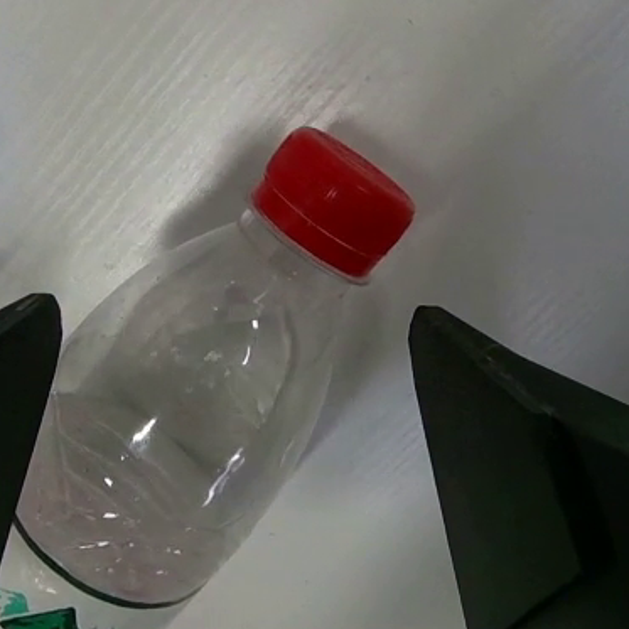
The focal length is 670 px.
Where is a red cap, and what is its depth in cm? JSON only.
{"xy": [322, 194], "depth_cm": 14.2}
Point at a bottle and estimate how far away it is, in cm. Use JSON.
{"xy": [188, 388], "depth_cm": 15.1}
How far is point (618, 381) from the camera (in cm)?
16.5
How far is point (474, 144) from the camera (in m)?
0.16
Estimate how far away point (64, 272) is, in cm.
19.4
